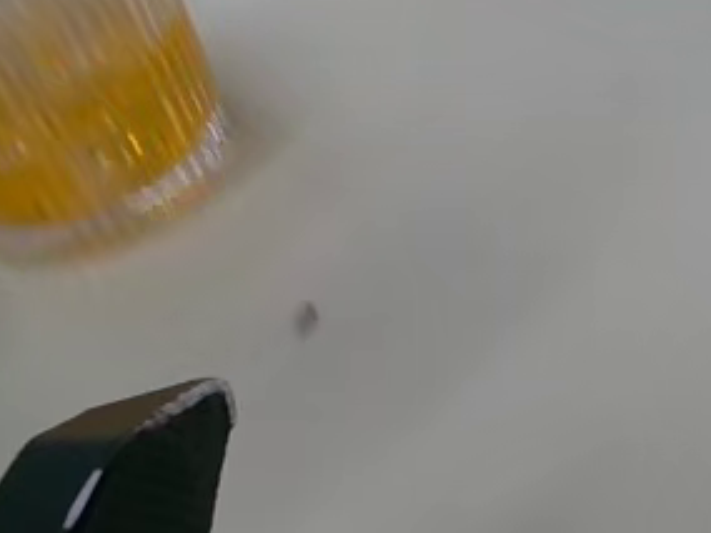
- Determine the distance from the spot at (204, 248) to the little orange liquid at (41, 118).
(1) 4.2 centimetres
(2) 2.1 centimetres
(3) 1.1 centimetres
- (1)
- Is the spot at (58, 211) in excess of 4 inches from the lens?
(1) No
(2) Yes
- (2)
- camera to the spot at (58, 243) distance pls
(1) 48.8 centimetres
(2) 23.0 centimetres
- (2)
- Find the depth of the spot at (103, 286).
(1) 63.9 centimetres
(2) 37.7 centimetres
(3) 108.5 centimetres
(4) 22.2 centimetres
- (4)
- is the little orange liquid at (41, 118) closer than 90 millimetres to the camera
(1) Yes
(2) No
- (2)
